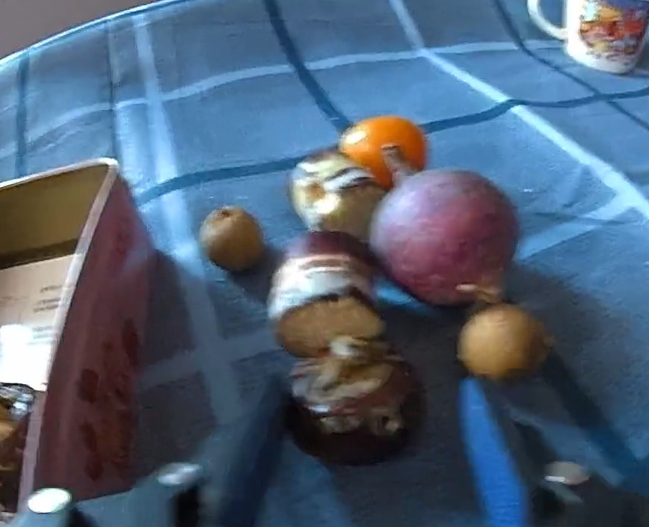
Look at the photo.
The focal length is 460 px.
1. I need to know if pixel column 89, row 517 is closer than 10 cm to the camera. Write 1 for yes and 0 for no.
1
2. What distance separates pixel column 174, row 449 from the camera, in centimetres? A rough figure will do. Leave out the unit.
13
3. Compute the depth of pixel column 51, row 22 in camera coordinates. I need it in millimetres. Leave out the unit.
1150
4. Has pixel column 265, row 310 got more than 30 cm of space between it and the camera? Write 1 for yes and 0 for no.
0
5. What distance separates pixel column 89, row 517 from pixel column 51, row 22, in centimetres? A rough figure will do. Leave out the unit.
162
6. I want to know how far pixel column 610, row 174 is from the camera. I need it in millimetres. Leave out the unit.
200
